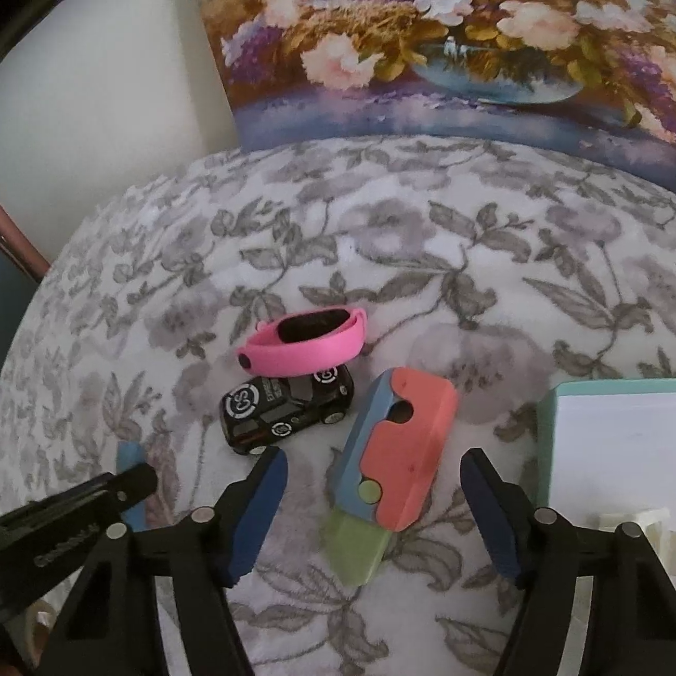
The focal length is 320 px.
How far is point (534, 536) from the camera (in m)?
0.068
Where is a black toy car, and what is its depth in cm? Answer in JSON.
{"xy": [262, 412], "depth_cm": 14.1}
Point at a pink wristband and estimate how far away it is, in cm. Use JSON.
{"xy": [314, 341], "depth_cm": 14.0}
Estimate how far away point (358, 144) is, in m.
0.276
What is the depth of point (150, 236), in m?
0.287
